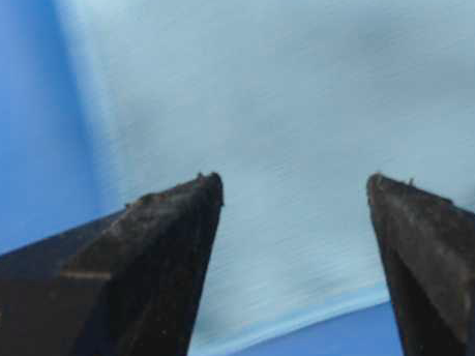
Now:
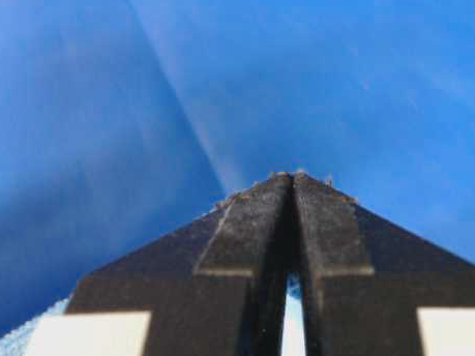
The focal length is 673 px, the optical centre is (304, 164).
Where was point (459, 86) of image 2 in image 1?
out of view
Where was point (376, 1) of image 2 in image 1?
out of view
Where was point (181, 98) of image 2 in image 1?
out of view
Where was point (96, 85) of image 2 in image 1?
out of view
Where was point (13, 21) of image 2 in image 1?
out of view
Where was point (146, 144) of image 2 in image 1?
out of view
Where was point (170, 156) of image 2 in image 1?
out of view
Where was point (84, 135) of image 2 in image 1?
out of view
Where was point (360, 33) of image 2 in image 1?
out of view
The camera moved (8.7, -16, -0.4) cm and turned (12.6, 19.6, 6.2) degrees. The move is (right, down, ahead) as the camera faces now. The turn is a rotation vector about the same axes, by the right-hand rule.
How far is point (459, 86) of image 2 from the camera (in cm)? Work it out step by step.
In image 1: out of view, so can't triangulate
Depth ≈ 29.9 cm
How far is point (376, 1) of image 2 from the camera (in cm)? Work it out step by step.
In image 1: out of view, so can't triangulate
Depth ≈ 30.6 cm
